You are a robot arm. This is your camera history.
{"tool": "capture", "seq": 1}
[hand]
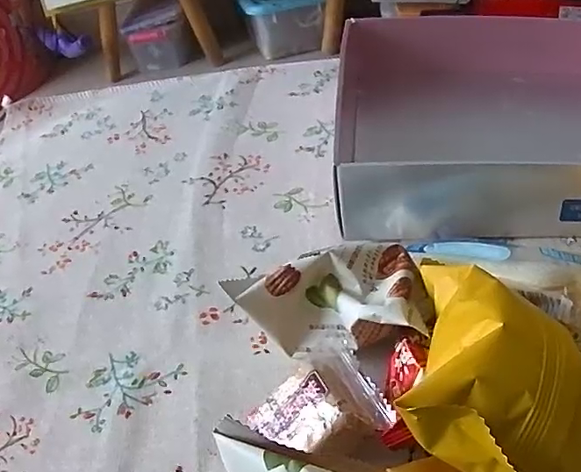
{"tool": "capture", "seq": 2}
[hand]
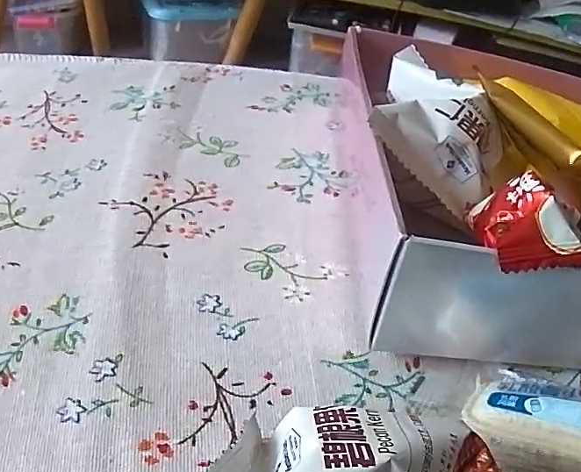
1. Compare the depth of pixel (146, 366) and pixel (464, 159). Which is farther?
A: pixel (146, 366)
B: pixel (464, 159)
B
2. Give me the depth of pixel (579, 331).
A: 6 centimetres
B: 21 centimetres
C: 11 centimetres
B
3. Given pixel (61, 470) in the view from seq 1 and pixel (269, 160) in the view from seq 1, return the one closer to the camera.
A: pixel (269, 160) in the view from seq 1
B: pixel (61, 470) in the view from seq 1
B
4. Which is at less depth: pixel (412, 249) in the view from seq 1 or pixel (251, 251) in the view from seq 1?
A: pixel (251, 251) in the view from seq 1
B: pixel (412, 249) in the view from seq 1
B
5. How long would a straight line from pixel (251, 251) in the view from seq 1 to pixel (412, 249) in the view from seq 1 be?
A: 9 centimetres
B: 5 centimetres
A
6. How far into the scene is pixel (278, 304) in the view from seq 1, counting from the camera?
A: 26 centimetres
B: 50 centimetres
A
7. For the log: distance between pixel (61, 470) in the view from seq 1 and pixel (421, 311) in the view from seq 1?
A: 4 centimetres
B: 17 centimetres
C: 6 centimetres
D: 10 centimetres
B
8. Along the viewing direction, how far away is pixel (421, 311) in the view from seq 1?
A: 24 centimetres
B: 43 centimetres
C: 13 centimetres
A
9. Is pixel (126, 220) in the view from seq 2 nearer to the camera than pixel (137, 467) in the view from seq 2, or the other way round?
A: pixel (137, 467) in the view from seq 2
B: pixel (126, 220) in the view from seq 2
A
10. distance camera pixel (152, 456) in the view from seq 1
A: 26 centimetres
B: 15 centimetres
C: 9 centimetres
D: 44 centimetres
A
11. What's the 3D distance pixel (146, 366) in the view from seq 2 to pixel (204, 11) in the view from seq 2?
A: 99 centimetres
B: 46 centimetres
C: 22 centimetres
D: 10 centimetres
A
